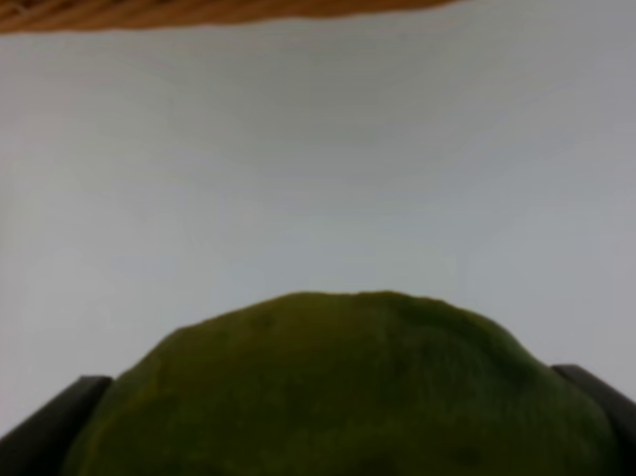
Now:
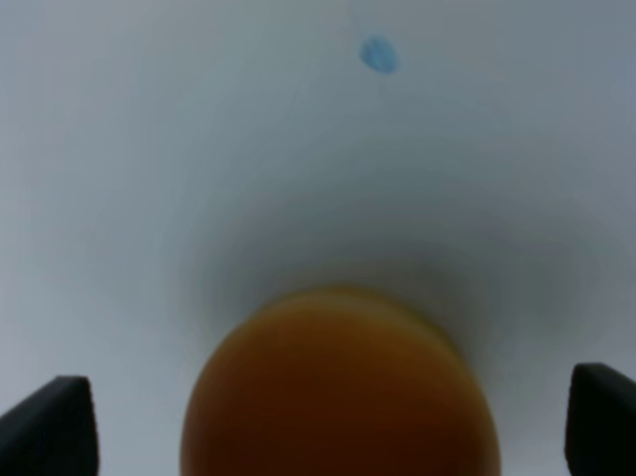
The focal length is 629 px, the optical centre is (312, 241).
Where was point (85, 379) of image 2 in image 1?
on the gripper
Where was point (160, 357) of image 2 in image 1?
out of view
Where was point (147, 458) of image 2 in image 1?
out of view
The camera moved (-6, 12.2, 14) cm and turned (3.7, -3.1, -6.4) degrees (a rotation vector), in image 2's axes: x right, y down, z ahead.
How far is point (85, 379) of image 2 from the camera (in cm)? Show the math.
Same point in image 1: it moves with the camera, so can't triangulate
Depth by eye ≈ 11.7 cm
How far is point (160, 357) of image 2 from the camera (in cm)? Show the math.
Same point in image 1: out of view, so can't triangulate
Depth by eye ≈ 16.1 cm
